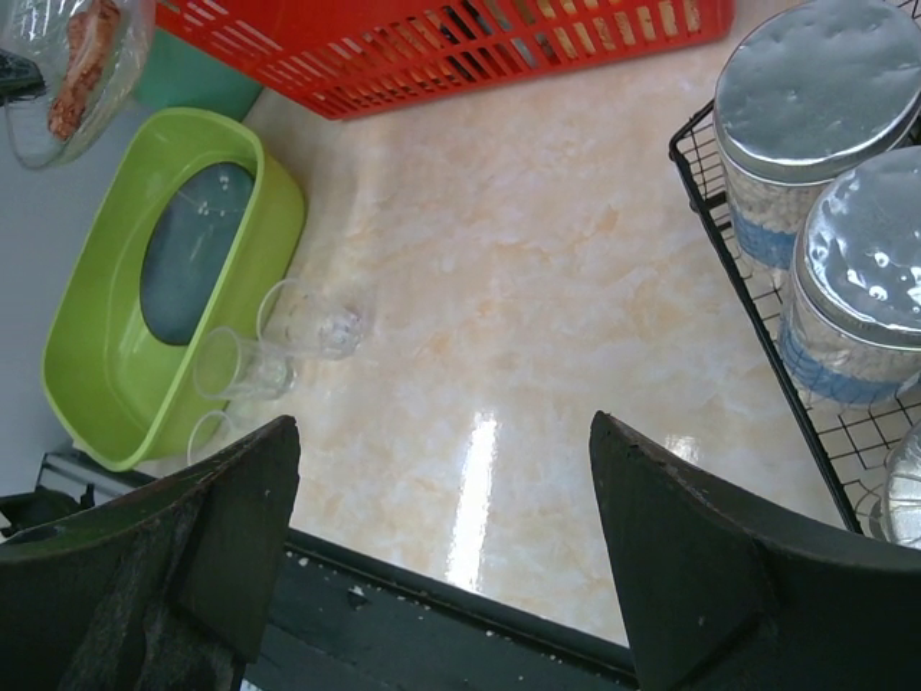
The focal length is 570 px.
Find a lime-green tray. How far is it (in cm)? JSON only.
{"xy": [120, 389], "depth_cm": 67.3}
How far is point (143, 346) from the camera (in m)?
0.680
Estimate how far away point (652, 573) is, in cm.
10.3
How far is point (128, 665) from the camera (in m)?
0.070
